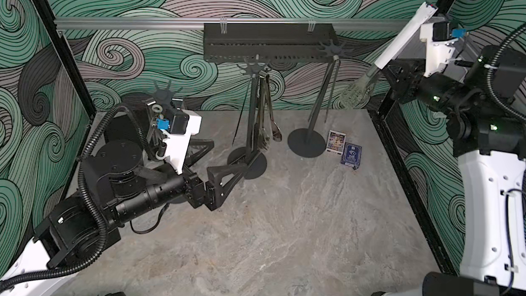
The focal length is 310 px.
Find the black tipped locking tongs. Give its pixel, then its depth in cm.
(264, 81), 75.0 cm
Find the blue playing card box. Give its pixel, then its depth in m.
(351, 156), 1.077 m
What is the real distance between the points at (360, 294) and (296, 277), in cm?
16.7
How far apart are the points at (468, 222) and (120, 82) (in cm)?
110.1
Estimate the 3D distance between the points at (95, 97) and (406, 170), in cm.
122.3
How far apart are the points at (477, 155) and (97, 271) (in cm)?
88.7
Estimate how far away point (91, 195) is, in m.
0.41
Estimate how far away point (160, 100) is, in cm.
70.5
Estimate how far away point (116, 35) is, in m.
1.03
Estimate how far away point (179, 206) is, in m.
0.97
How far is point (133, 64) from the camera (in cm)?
111.8
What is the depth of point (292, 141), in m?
1.15
